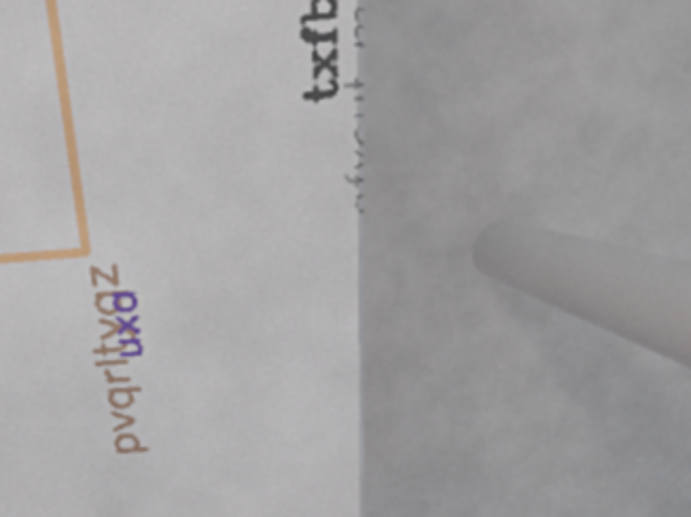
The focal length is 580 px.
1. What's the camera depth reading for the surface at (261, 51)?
15.2 centimeters
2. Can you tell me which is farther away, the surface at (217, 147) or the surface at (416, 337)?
The surface at (416, 337)
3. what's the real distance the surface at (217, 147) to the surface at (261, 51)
2.6 centimeters
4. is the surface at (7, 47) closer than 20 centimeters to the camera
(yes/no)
Yes
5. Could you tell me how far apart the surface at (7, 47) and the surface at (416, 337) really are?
87.2 centimeters
